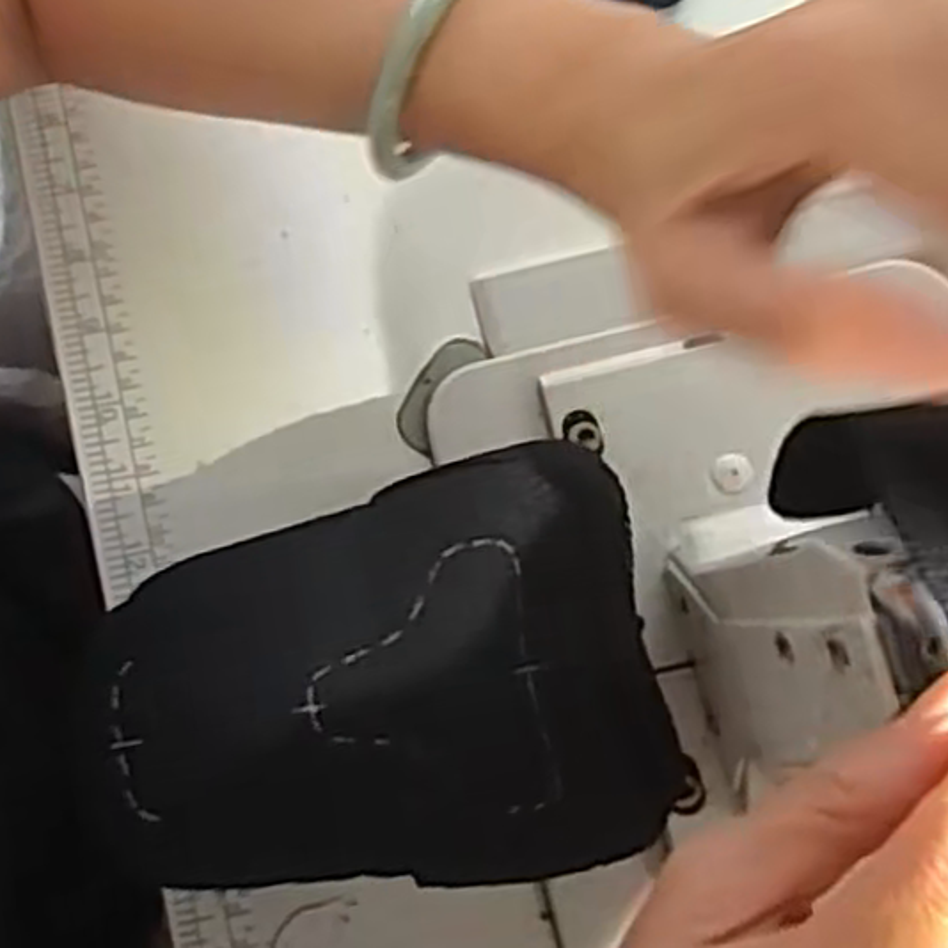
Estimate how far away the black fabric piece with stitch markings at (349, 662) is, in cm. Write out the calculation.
Endpoints: (78, 717), (673, 721)
Physical size: about 15.6 cm
Size in pixels = sqrt((673 - 78)^2 + (721 - 717)^2) = 595 px
Focal length: about 1190 px
Distance = focal length * physical size / size in pixels = 1190 * 15.6 / 595 = 31.2 cm
